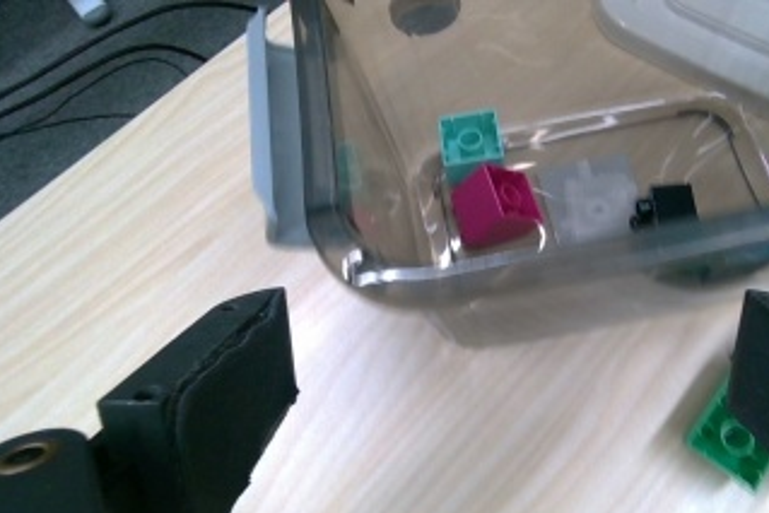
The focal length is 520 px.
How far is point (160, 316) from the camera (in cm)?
28.8
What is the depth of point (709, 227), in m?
0.14
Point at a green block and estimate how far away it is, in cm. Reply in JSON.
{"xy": [719, 439], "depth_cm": 22.2}
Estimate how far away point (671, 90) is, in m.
0.31
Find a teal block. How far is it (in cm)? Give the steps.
Pixel: (471, 131)
Opposite edges: (443, 151), (499, 140)
Span in pixels = √((499 - 443)² + (151 - 140)²) = 57 px
True span ≈ 3.1 cm
Distance from the camera = focal length · true span / span in pixels = 520 · 3.1 / 57 = 28.3 cm
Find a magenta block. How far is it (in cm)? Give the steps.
Pixel: (497, 215)
Opposite edges: (456, 215), (531, 190)
Span in pixels = √((531 - 456)² + (215 - 190)²) = 79 px
True span ≈ 4.2 cm
Distance from the camera = focal length · true span / span in pixels = 520 · 4.2 / 79 = 27.6 cm
